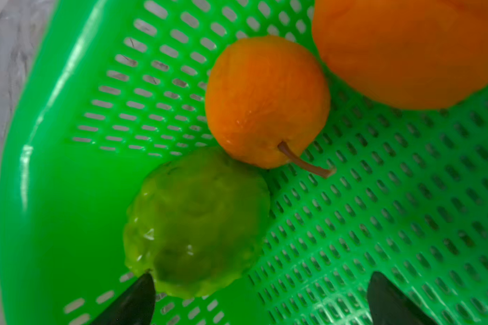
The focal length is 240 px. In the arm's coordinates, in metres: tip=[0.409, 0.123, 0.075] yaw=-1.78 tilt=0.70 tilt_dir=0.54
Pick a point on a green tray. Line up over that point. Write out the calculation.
Green tray: at (460, 203)
Where the gripper would land: (301, 246)
Error right in the image ≈ 0.072 m
Error up in the image ≈ 0.030 m
Image right, in the arm's axes = (cos(yaw), sin(yaw)) = (cos(-1.78), sin(-1.78)) = (-0.208, -0.978)
Image up, in the arm's axes = (-sin(yaw), cos(yaw)) = (0.978, -0.208)
Move = error right × image right + error up × image up = 0.072 × (-0.208, -0.978) + 0.030 × (0.978, -0.208) = (0.014, -0.077) m
Goal = tip + move = (0.409, 0.123) + (0.014, -0.077) = (0.423, 0.046) m
Distance to move = √(0.014² + (-0.077)²) = 0.078 m
Lined up to begin with (within 0.02 m)? 0.078 ≥ 0.02, so no
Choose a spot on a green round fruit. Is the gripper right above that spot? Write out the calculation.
Green round fruit: at (195, 229)
Where the gripper would land: (301, 246)
Error right in the image ≈ -0.023 m
Error up in the image ≈ 0.022 m
Image right, in the arm's axes = (cos(yaw), sin(yaw)) = (cos(-1.78), sin(-1.78)) = (-0.208, -0.978)
Image up, in the arm's axes = (-sin(yaw), cos(yaw)) = (0.978, -0.208)
Move = error right × image right + error up × image up = -0.023 × (-0.208, -0.978) + 0.022 × (0.978, -0.208) = (0.026, 0.018) m
Goal = tip + move = (0.409, 0.123) + (0.026, 0.018) = (0.435, 0.141) m
Distance to move = √(0.026² + 0.018²) = 0.032 m
Lined up (within 0.02 m)? 0.032 ≥ 0.02, so no
